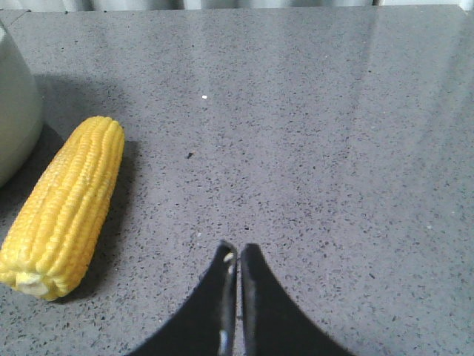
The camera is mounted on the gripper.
Should the end effector go left or right so it's aligned with the corn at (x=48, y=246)?
Going by the photo, left.
What's the camera's distance to the corn? A rough figure will do.
Roughly 8 inches from the viewpoint.
